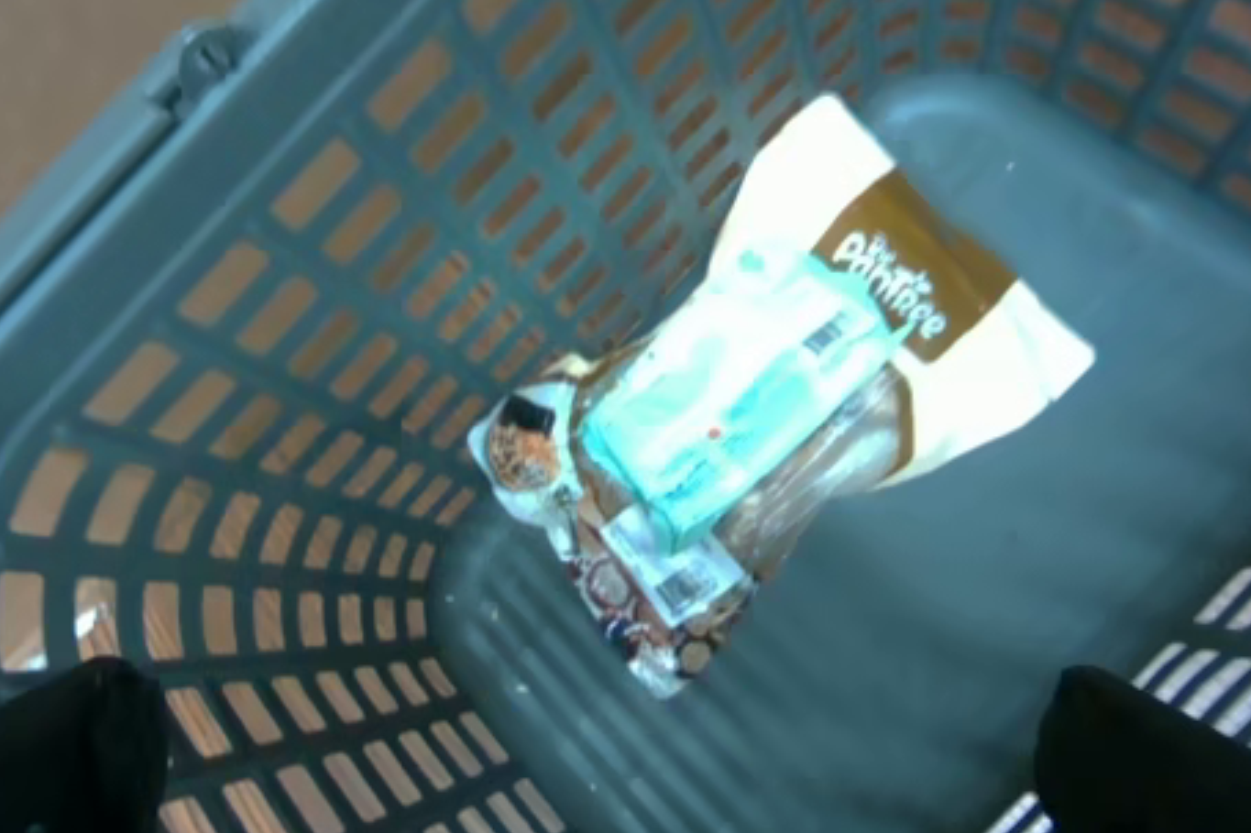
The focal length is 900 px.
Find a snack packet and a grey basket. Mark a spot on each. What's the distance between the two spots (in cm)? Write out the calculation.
Snack packet: pixel (861, 350), depth: about 32.9 cm
Grey basket: pixel (391, 199), depth: about 25.6 cm
Gap across the image: about 16.3 cm
Depth gap = 32.9 - 25.6 = 7.3 cm
Total distance = sqrt(gap across the image^2 + depth gap^2) = sqrt(16.3^2 + 7.3^2) = 17.9 cm
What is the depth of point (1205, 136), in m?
0.325
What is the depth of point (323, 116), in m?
0.222
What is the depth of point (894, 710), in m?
0.347
